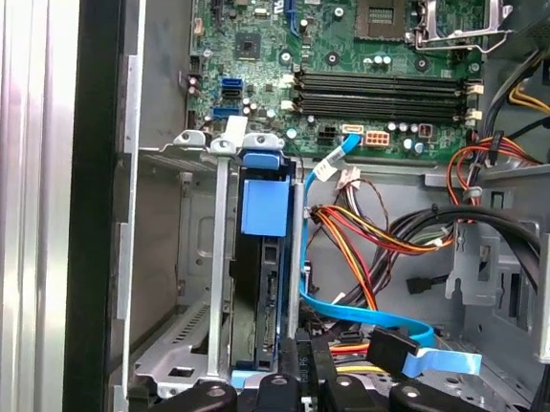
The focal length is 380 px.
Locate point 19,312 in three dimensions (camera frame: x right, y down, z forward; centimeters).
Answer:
(-23.6, 9.8, 35.0)

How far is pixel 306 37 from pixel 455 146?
15.6cm

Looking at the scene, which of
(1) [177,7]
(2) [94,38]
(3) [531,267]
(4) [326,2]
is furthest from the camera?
(4) [326,2]

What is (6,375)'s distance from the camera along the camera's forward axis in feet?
1.149

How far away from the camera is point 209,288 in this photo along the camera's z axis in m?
0.340

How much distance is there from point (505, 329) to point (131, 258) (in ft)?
0.826

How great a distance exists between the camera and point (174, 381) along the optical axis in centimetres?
18.7

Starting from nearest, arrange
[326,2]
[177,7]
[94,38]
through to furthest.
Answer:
[94,38] → [177,7] → [326,2]

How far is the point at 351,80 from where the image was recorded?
1.028 feet

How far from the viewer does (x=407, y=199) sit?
0.328 meters

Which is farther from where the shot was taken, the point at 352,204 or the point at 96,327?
the point at 352,204

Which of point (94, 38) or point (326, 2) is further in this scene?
point (326, 2)

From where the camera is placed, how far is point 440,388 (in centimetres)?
22.7

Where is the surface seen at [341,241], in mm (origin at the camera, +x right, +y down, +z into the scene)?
(47, 25, 271)

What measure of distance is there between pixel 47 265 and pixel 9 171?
0.305 feet

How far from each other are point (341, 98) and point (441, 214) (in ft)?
0.403

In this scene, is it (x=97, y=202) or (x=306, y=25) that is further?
(x=306, y=25)

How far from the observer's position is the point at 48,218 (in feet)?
1.144

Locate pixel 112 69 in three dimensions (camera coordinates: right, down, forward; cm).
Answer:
(-7.2, -6.0, 16.8)

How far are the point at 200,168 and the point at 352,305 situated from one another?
0.157 metres

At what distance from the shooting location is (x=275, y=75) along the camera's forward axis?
321 mm

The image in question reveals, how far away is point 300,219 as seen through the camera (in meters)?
0.193

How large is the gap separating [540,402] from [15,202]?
42.2 cm
